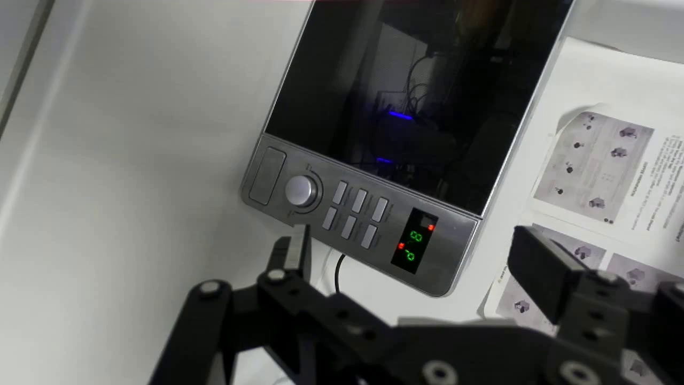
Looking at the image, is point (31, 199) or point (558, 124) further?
point (558, 124)

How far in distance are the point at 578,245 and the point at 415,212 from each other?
1.412ft

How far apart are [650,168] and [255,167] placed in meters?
0.58

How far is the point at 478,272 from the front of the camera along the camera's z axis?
689mm

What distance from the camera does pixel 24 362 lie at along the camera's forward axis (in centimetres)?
30.0

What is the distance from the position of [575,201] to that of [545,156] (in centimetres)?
8.6

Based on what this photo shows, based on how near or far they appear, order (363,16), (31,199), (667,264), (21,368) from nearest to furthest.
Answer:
(31,199)
(21,368)
(363,16)
(667,264)

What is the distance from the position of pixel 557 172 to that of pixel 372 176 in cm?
42.8

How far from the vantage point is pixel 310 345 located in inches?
3.74

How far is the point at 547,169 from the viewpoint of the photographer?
64.5 centimetres

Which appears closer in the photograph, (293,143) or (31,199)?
(31,199)

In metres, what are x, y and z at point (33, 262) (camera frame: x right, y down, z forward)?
(-0.220, 0.049, 0.279)

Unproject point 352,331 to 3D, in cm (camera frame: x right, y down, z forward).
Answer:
(0.2, 3.1, 8.8)

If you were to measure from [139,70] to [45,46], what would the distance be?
0.06 meters

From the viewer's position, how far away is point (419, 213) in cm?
33.7

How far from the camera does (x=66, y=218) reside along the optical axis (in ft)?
0.94

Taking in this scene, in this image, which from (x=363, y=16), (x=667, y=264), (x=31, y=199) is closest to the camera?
(x=31, y=199)

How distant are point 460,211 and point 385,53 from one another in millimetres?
163

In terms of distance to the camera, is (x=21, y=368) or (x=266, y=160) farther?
(x=266, y=160)

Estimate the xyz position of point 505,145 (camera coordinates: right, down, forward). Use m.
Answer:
(0.130, -0.039, 0.312)

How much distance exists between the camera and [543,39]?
30.6 centimetres

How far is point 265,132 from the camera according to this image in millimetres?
416

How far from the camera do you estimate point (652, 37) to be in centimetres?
55.3
